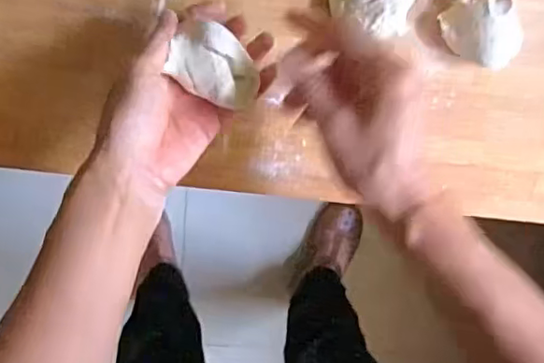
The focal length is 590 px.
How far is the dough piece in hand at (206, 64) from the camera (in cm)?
40.0
